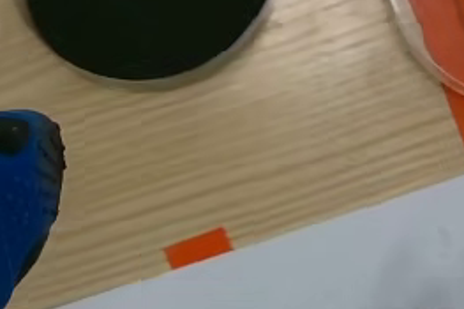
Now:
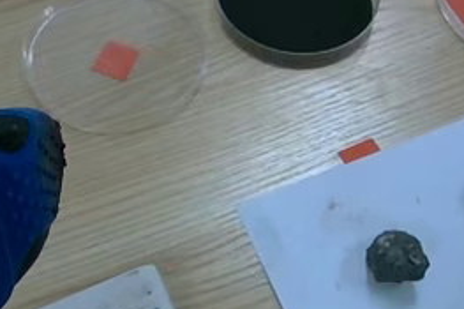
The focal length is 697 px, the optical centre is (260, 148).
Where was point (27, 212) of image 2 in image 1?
on the gripper
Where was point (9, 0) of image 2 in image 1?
out of view
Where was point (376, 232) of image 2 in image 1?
out of view
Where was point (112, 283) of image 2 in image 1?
out of view
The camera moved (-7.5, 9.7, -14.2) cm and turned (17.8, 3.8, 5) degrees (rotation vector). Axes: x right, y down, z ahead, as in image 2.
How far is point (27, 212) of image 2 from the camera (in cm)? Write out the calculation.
Match in image 1: it moves with the camera, so can't triangulate
Estimated depth ≈ 10.4 cm
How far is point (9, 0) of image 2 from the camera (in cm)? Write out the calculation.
Match in image 1: out of view, so can't triangulate
Estimated depth ≈ 37.6 cm
